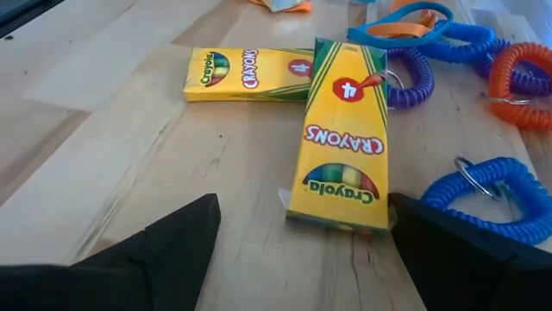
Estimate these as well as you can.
[INFO] the yellow-and-green crayon box located at (342, 137) approach depth from the gripper tips: 1.5 centimetres.
[INFO] sideways move to the yellow-and-green crayon box located at (342, 137): 1.4 centimetres right.
[INFO] the yellow-and-green crayon box located at (342, 137) vertical alignment error from the gripper's centerline, hand camera: 2.2 centimetres up.
